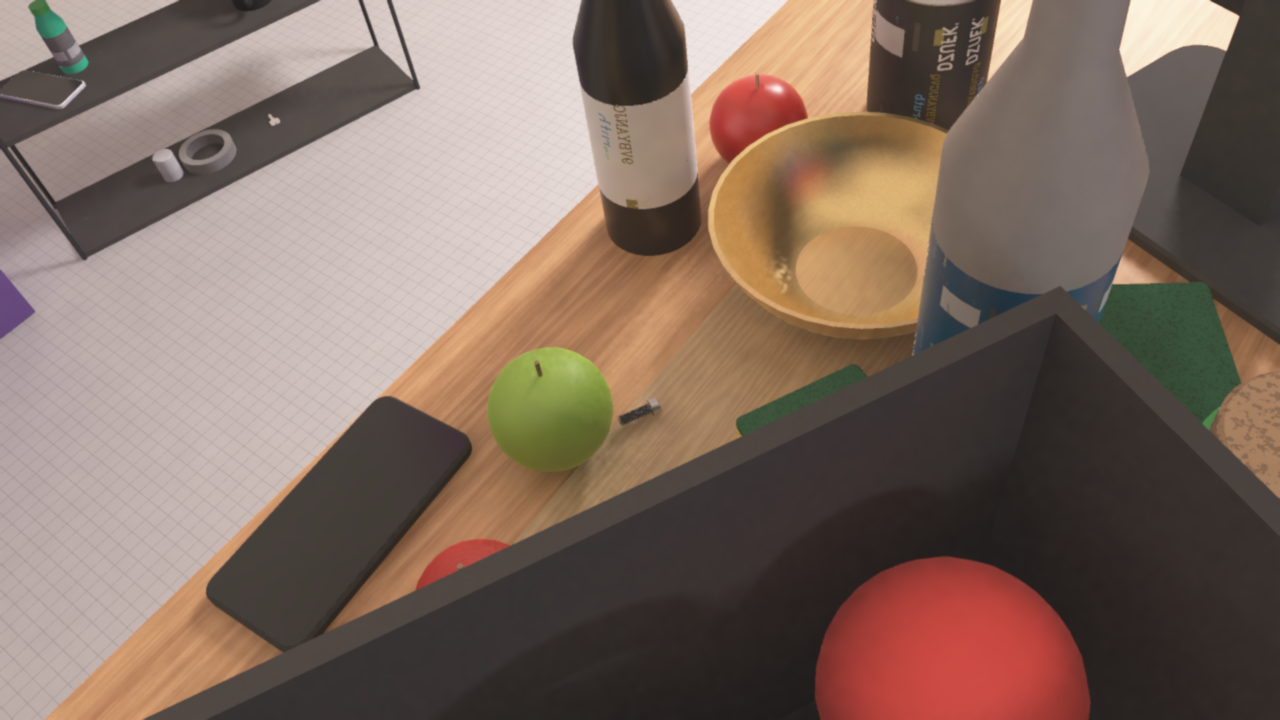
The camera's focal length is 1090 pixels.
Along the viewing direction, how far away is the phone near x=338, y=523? ~56.4 centimetres.
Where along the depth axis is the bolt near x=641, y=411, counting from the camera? ~58.8 centimetres.
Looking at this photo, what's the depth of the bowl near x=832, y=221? ~66.2 centimetres.
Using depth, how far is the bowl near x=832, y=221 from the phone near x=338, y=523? ~33.4 centimetres.
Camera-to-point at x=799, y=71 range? ~76.1 centimetres.
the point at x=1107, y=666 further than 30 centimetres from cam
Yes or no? Yes.
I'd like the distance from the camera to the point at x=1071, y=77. ~37.1 centimetres.
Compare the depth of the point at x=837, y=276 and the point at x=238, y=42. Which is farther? The point at x=238, y=42.
